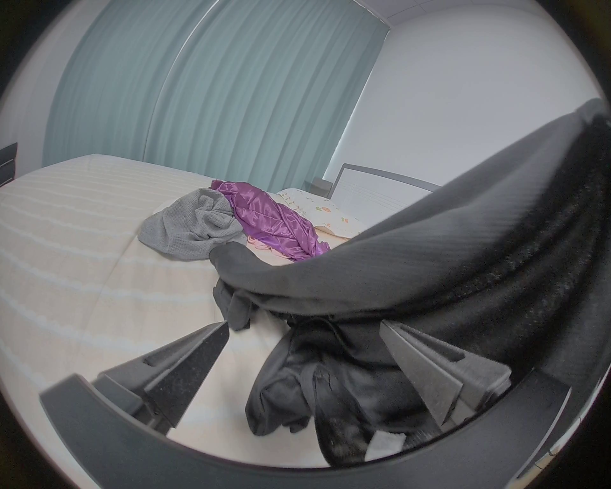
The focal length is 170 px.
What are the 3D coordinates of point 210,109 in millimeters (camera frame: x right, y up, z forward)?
(-765, 1095, 989)

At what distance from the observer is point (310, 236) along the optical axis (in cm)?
45.3

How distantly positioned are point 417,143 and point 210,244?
1137 millimetres

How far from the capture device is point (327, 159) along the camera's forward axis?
1.59 meters

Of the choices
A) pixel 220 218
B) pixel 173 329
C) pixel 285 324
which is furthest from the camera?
pixel 220 218

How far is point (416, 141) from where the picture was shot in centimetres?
76.9

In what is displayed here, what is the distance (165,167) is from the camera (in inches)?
32.99

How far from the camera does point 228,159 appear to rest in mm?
1260

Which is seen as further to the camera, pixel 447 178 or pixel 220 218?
pixel 447 178

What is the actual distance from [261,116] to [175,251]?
1.45 m

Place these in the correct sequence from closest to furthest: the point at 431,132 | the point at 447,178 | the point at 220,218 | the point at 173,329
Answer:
the point at 173,329 < the point at 220,218 < the point at 447,178 < the point at 431,132

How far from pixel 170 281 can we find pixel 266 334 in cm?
17.1

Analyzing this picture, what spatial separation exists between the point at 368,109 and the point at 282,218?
149.4 cm

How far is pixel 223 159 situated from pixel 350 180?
1.09m

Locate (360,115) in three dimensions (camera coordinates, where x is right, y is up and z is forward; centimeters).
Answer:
(52.4, 121.1, 126.1)

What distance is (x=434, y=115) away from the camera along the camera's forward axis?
64.8 centimetres

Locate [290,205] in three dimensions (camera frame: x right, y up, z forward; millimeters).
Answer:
(-91, 248, 1017)

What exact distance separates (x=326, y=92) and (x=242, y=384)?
76.35 inches

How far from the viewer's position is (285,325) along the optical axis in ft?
0.79

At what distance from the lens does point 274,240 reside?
0.43 meters

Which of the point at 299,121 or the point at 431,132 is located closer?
the point at 431,132

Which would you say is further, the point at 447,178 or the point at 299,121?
the point at 299,121

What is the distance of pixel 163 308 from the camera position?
17.0cm
